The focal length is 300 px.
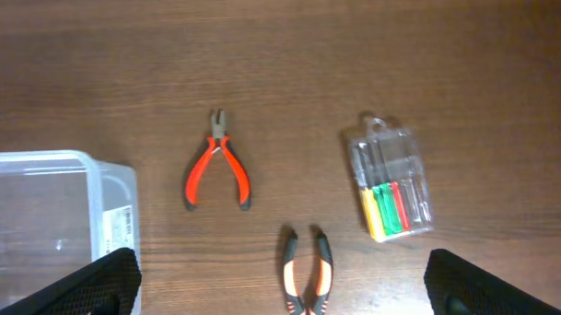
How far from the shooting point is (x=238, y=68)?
1.115 ft

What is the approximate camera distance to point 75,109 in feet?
1.092

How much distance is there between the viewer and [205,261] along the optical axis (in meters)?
0.328

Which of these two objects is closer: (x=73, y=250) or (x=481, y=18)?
(x=73, y=250)

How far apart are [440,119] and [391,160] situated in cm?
7.8

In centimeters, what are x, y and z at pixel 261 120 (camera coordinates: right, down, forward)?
(-2.2, -4.2, 33.7)

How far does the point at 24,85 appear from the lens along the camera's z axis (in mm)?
333

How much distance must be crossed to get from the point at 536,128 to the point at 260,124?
323mm

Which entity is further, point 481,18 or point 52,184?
point 481,18

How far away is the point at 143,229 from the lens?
32.8 cm

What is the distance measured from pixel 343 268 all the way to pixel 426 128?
0.606ft

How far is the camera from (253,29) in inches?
13.50

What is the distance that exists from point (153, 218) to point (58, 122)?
0.498 feet

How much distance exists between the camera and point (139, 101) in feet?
1.099

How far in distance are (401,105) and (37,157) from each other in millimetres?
352

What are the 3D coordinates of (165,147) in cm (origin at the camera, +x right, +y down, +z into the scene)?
(-12.8, -1.1, 33.3)

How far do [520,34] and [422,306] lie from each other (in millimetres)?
339

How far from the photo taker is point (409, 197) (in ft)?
1.088

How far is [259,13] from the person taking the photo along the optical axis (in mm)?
344

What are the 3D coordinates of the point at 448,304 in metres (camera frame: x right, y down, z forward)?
(0.047, 0.041, 0.083)
